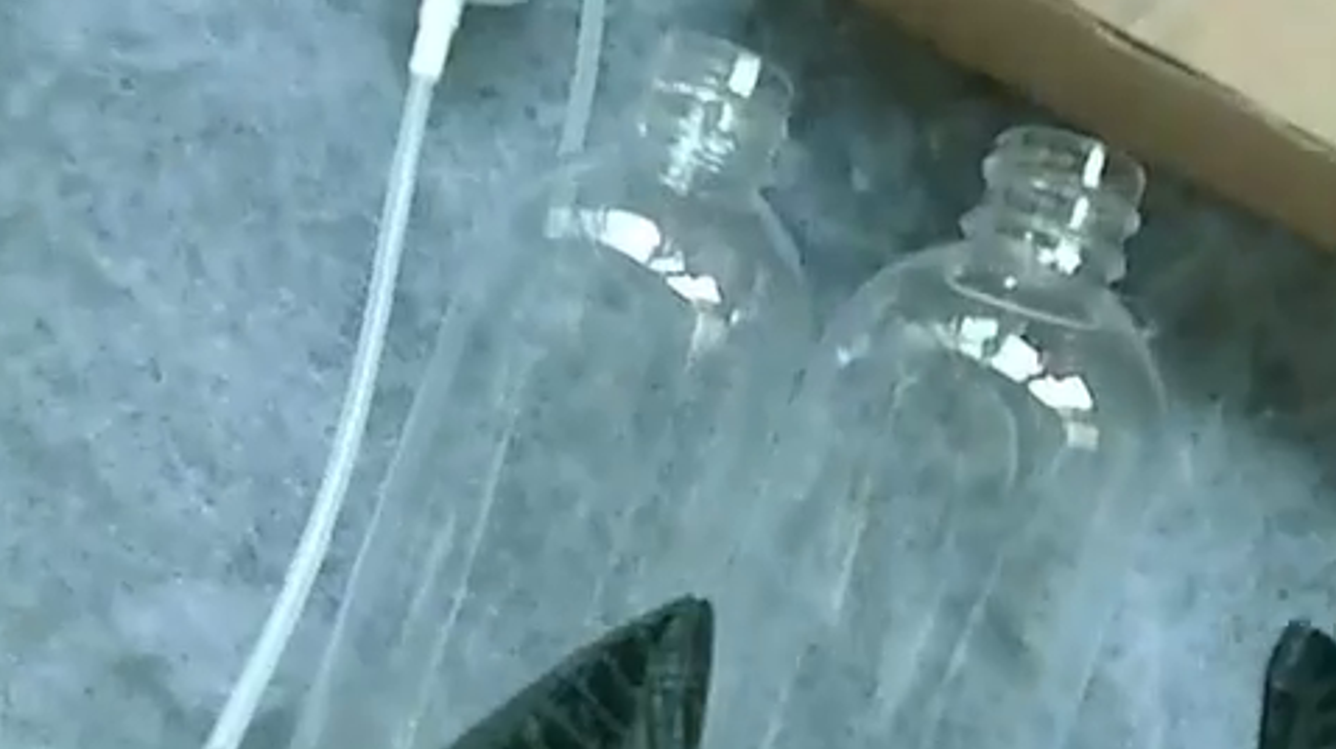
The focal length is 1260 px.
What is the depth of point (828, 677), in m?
0.164
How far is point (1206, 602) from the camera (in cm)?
15.9
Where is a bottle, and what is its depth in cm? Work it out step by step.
Position in the image: (974, 431)
Endpoints: (737, 565), (1087, 681)
Apparent size = √((1087 - 737)² + (681 - 565)²) = 369 px
Actual size ≈ 4.8 cm
Depth = focal length × actual size / apparent size = 1260 × 4.8 / 369 = 16.4 cm
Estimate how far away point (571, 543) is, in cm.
17.0
